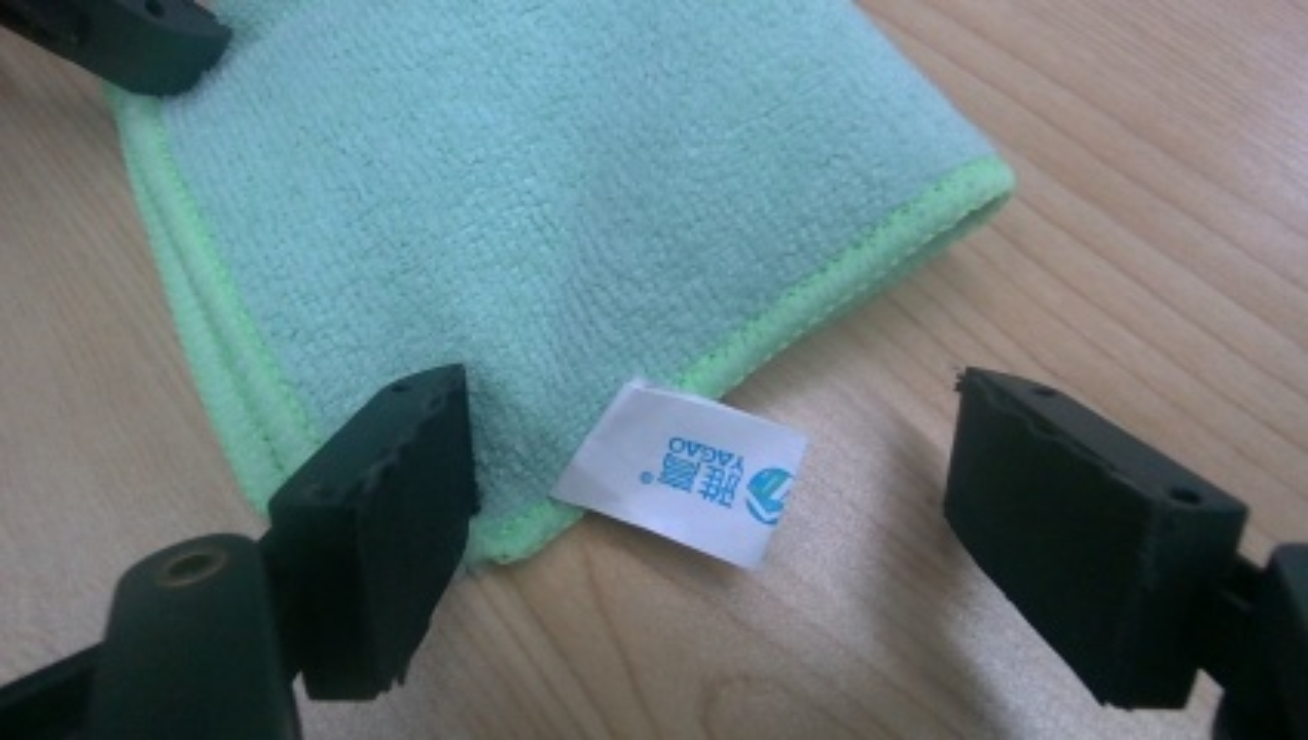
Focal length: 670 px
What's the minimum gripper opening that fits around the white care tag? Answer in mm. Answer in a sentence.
That'd be about 28 millimetres.
